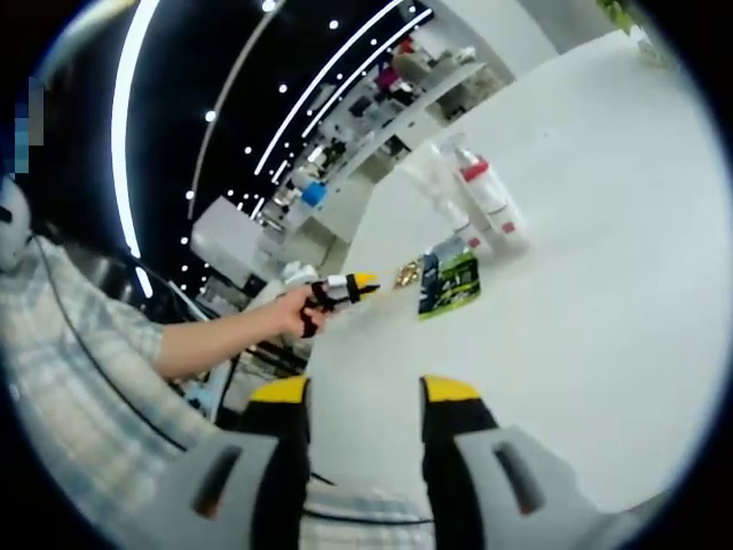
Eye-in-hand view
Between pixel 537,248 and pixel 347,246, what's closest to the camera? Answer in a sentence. Between pixel 537,248 and pixel 347,246, the one that comes first in depth is pixel 537,248.
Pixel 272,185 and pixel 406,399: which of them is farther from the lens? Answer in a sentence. When pixel 272,185 and pixel 406,399 are compared by camera distance, the farther is pixel 272,185.
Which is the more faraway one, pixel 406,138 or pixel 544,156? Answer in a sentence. Of pixel 406,138 and pixel 544,156, the one farther from the camera is pixel 406,138.
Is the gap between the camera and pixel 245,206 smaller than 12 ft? No
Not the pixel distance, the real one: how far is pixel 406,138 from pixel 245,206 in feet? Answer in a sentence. Between pixel 406,138 and pixel 245,206, the distance is 13.9 ft.
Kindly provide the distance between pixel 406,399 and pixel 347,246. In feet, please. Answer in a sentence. The distance separating pixel 406,399 and pixel 347,246 is roughly 10.2 ft.
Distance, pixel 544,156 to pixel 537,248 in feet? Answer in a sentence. The actual distance between pixel 544,156 and pixel 537,248 is close to 0.7 ft.
